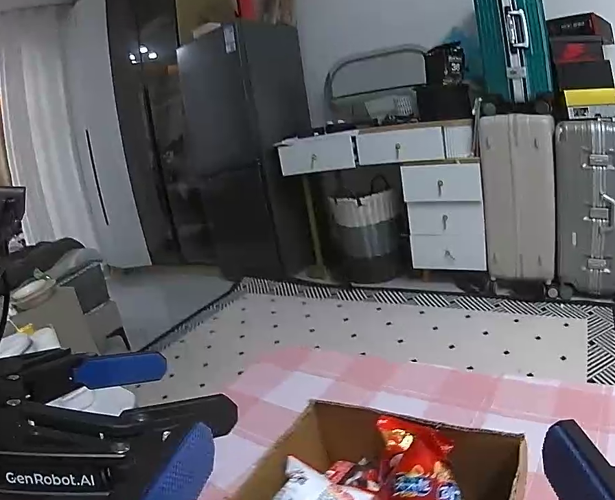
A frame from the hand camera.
**So which is further, the surface at (565, 323) or the red bags at (414, 487)?**
The surface at (565, 323) is more distant.

**So which is further, the surface at (257, 154) or the surface at (421, 91)?**
The surface at (257, 154) is more distant.

**So which is further, the surface at (545, 129) or the surface at (342, 292)?**
The surface at (342, 292) is more distant.

**The surface at (550, 50) is less than 360 centimeters from camera, true? (yes/no)**
Yes.

**How far is the surface at (549, 116) from me, looking through this camera in centimeters?**
The camera is 156 centimeters from the surface at (549, 116).

